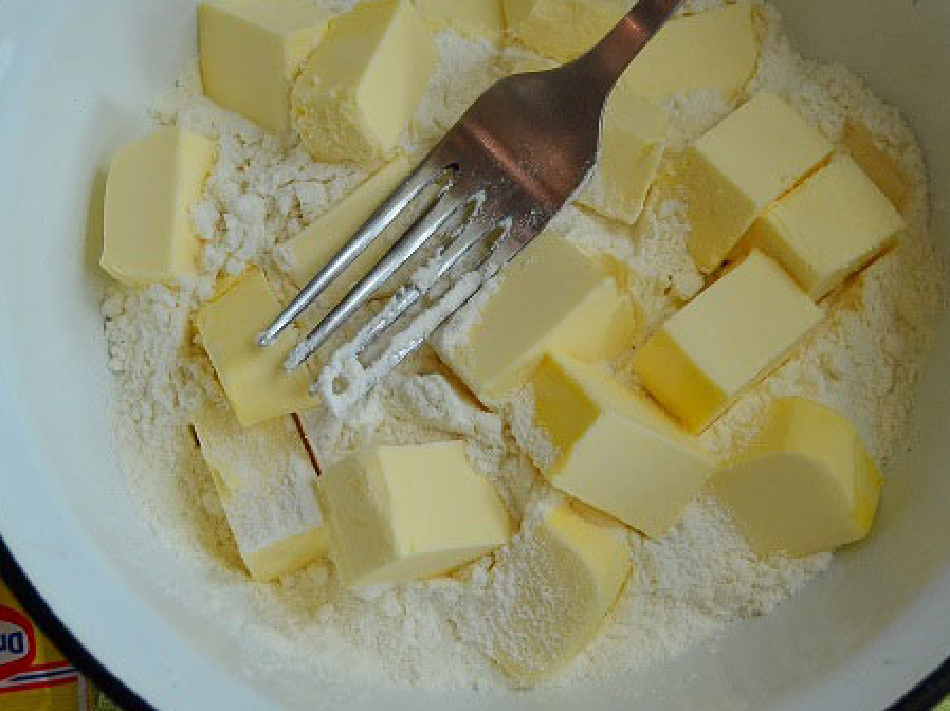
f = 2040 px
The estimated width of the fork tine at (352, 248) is 0.004 m.
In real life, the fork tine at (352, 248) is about 0.047 m long.
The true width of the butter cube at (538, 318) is 0.023 m.
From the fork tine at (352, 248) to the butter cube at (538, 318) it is 0.037 m.
